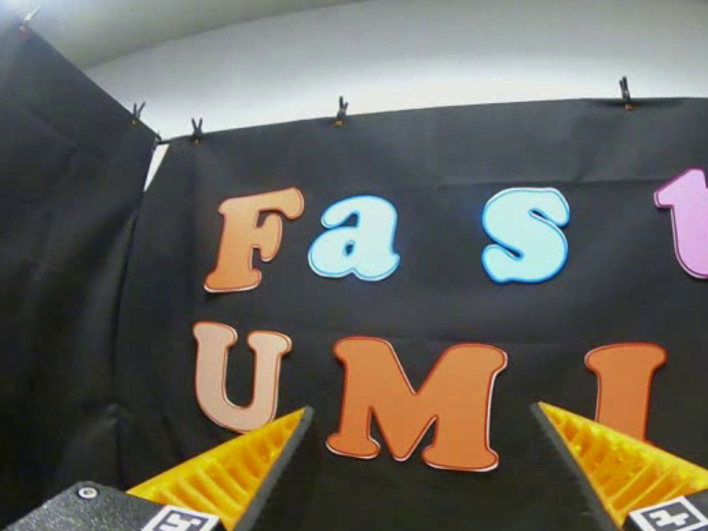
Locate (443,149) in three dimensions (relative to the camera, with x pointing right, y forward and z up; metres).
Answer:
(0.158, 0.778, 0.238)

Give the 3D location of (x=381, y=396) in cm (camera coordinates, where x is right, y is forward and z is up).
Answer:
(4.0, 67.9, -23.1)

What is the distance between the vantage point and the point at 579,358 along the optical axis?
59.5cm

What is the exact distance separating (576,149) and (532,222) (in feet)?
0.601

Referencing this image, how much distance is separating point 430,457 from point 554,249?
1.354 feet

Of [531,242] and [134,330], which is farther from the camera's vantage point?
[134,330]

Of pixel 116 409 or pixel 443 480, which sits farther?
pixel 116 409

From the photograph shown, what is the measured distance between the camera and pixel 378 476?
0.650 m

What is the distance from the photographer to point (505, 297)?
2.174 feet

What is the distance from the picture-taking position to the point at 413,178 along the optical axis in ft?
2.561

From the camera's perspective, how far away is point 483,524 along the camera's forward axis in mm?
569

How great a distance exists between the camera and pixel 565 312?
0.621 m

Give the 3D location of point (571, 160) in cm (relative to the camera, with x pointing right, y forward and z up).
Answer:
(36.8, 69.2, 20.5)

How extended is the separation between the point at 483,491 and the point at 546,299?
0.353 meters

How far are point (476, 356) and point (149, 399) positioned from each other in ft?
2.494

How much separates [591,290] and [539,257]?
0.101 m

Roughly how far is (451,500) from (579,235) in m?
0.513

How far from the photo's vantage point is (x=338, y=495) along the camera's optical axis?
0.664 metres

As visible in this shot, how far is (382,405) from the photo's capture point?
67.5cm

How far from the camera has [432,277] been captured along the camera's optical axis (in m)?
0.716
